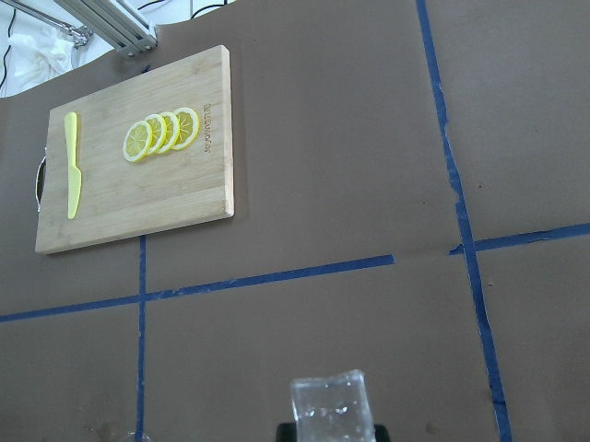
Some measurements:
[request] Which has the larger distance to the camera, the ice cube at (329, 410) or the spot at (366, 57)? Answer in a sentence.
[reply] The spot at (366, 57), it's more distant.
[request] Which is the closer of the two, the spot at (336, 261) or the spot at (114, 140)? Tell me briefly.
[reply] The spot at (336, 261), it seems.
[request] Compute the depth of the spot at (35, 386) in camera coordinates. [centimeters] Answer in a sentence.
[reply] I'd say 58.5 cm.
